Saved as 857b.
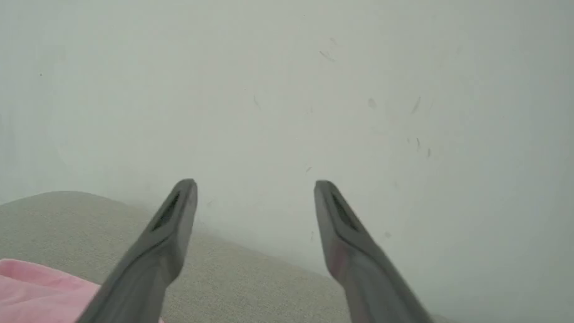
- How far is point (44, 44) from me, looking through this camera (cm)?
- approx. 72.6 centimetres
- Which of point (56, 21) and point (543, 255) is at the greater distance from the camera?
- point (56, 21)
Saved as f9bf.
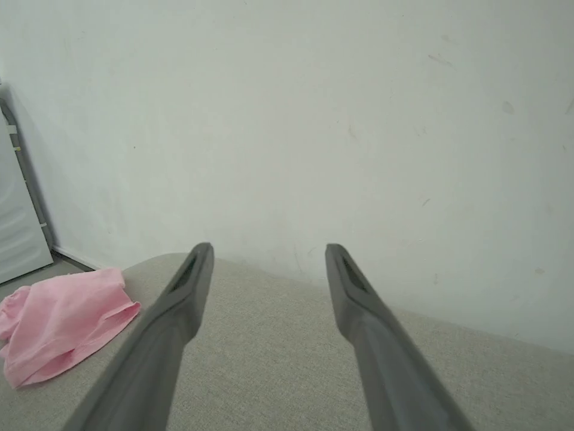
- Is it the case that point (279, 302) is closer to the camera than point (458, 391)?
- nope
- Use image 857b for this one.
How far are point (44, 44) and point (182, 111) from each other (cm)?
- approx. 44.5 centimetres
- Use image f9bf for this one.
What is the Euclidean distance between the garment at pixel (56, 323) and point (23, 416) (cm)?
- approx. 10.7 centimetres
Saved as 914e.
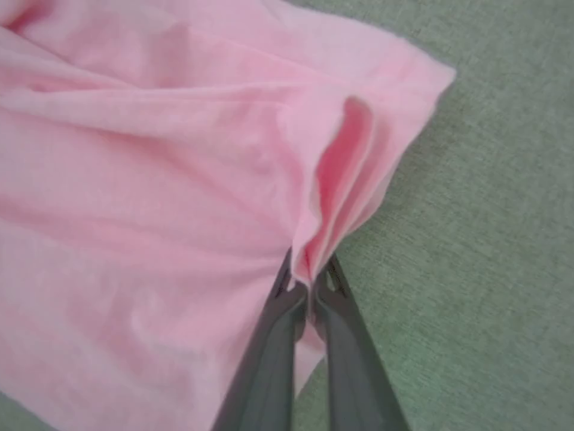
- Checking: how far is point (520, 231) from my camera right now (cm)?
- approx. 10.2 centimetres
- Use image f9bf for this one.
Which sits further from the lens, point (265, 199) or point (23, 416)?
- point (265, 199)
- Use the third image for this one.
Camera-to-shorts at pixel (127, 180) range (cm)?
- approx. 11.4 centimetres
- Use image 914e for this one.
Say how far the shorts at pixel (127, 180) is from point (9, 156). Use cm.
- approx. 4.9 centimetres
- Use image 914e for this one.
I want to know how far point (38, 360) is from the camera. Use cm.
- approx. 11.6 centimetres
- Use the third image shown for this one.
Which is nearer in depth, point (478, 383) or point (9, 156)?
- point (478, 383)
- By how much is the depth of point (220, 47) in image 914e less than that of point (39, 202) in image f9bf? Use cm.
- 125.5 centimetres
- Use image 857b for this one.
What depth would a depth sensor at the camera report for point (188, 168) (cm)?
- approx. 65.6 centimetres
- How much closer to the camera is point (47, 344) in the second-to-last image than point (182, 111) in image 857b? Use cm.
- 33.7 centimetres
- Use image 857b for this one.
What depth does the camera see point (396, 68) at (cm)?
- approx. 48.4 centimetres
